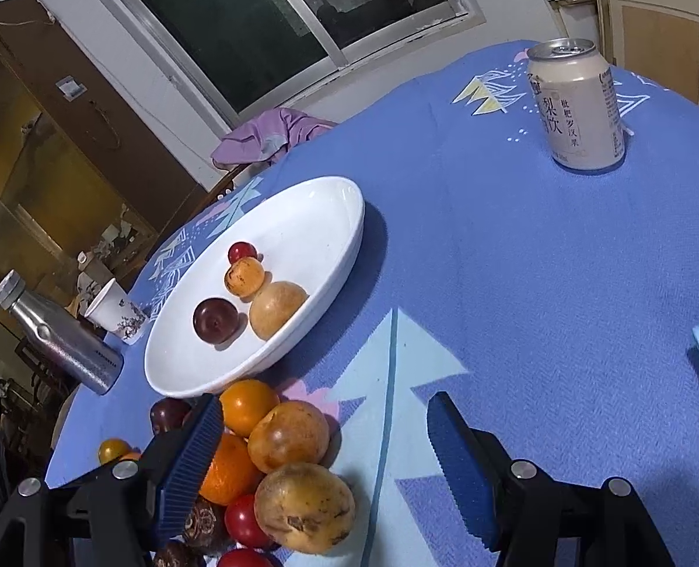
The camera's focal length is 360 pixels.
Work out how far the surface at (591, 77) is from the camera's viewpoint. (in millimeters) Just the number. 161
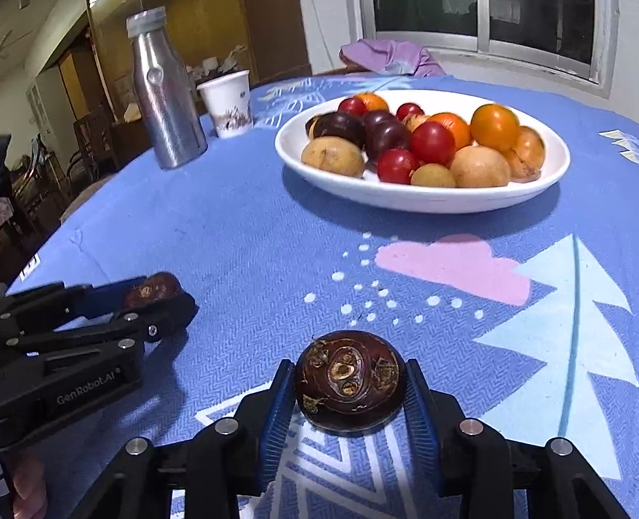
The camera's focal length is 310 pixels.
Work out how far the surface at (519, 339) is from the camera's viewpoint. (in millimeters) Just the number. 124
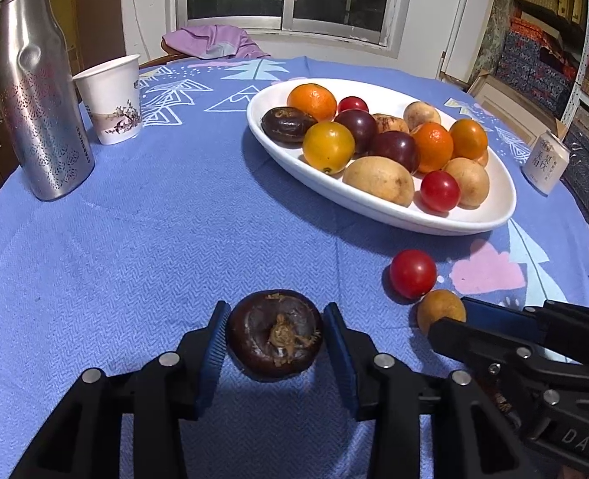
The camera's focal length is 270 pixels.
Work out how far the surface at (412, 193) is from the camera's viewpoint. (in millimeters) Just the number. 144
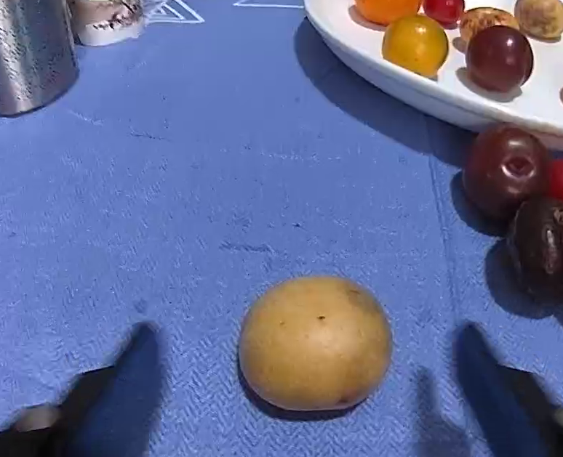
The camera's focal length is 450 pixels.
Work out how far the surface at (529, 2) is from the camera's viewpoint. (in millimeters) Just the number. 276
